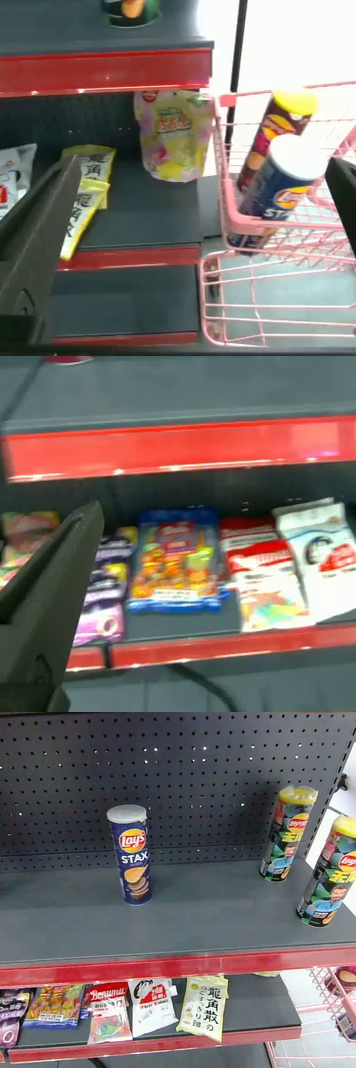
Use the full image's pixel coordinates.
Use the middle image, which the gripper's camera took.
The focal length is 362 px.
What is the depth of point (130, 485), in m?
0.730
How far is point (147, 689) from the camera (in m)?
0.935
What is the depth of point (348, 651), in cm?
99.6
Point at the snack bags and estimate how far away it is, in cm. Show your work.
Location: (179, 558)
Opposite edges: (136, 561), (218, 561)
Size in the image = 218 - 136 = 82 px
Physical size ≈ 15.5 cm
Distance from the camera = focal length × physical size / size in the image = 362 × 15.5 / 82 = 68.4 cm
